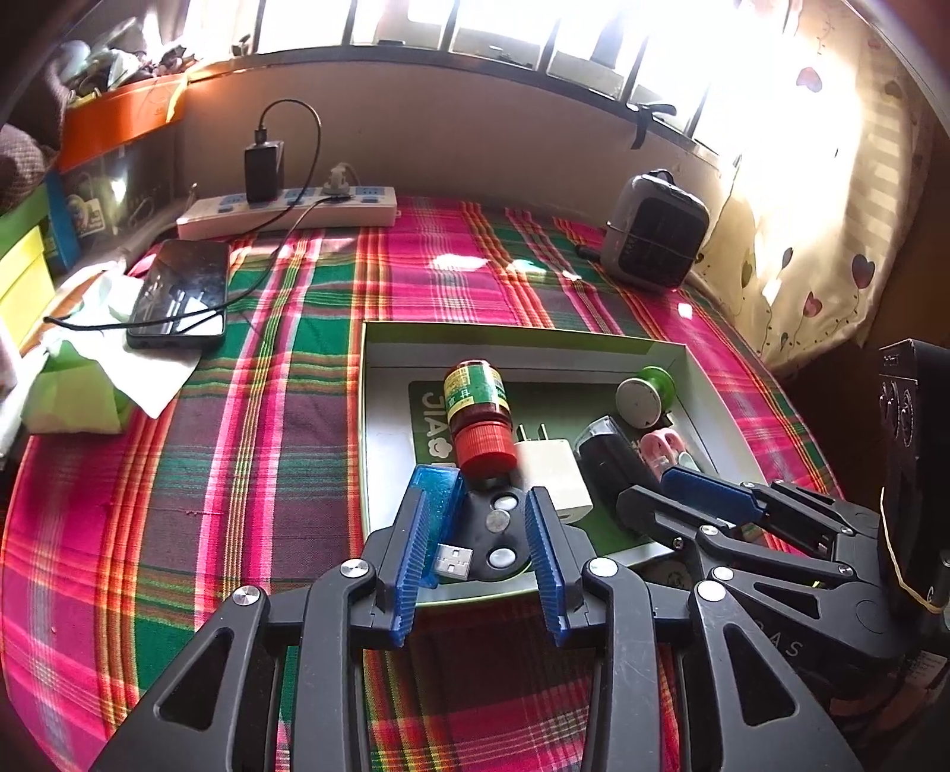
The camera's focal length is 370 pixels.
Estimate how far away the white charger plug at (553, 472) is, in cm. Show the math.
Actual size ≈ 4.7 cm
Opposite edges: (514, 443), (591, 500)
Size in the image = √((591 − 514)² + (500 − 443)²) = 96 px
Depth = focal length × actual size ÷ size in the image = 370 × 4.7 ÷ 96 = 18.1 cm
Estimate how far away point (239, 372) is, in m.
0.191
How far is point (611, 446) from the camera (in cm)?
18.1
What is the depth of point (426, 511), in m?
0.113
